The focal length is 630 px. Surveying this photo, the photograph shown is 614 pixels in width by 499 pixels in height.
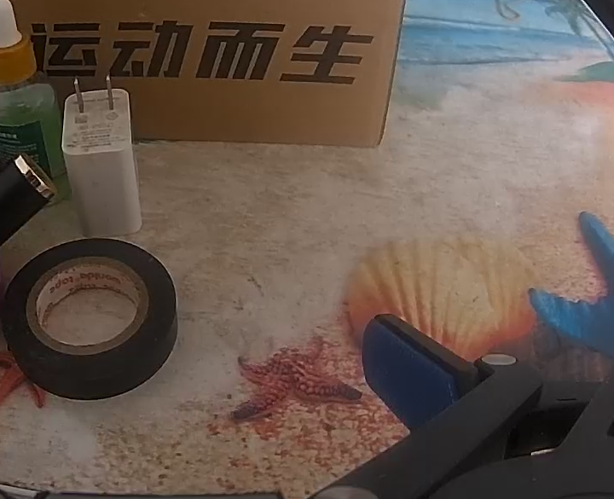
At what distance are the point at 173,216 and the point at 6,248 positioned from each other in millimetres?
73

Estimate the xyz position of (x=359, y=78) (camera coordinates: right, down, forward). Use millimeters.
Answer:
(25, -74, 274)

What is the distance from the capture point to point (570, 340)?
0.794 feet

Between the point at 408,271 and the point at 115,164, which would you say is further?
the point at 408,271

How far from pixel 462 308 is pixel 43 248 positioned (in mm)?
172

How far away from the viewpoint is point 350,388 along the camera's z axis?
0.722 ft

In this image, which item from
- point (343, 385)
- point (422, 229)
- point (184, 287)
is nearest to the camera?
point (343, 385)

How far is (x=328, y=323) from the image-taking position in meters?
0.238

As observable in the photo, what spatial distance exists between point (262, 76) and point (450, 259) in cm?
11.3

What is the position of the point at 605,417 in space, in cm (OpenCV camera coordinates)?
(4.1, 2.3, 7.7)

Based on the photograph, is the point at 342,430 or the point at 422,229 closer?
the point at 342,430

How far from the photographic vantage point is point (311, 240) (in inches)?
10.43

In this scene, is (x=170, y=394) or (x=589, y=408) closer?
(x=589, y=408)

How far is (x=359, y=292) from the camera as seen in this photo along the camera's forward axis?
0.250 metres

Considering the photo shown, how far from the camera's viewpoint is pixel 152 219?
265mm

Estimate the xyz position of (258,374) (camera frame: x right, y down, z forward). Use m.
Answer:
(-0.016, 0.044, 0.221)

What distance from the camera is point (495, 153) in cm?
31.6

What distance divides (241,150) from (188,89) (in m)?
0.041

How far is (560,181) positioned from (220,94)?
0.175 metres

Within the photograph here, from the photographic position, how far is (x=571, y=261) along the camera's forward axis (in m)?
0.270

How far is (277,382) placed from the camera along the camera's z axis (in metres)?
0.220

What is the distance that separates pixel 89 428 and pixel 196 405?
0.037 metres

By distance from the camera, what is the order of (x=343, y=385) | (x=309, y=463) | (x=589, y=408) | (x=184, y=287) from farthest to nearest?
(x=184, y=287) → (x=343, y=385) → (x=309, y=463) → (x=589, y=408)
